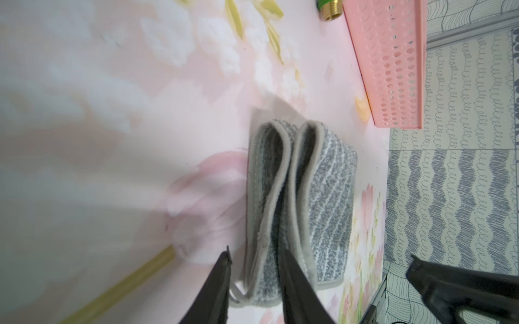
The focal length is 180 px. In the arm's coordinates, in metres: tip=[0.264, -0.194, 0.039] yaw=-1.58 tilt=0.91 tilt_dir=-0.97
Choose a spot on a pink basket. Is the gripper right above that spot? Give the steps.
Pink basket: at (386, 24)
Spot straight below the gripper: (223, 243)
Gap right in the image ≈ 0.236 m
Gap up in the image ≈ 0.223 m
Image right, in the arm's axes = (cos(yaw), sin(yaw)) = (cos(-1.58), sin(-1.58)) = (-0.009, -1.000)
Image up, in the arm's axes = (-sin(yaw), cos(yaw)) = (1.000, -0.009)
Move = gap right × image right + gap up × image up = 0.236 × (-0.009, -1.000) + 0.223 × (1.000, -0.009) = (0.221, -0.238) m
Target = tip + move = (0.264, -0.194) + (0.221, -0.238) = (0.485, -0.432) m
Distance to move = √(0.221² + (-0.238)²) = 0.325 m
Lined up (within 0.02 m)? 0.325 ≥ 0.02, so no
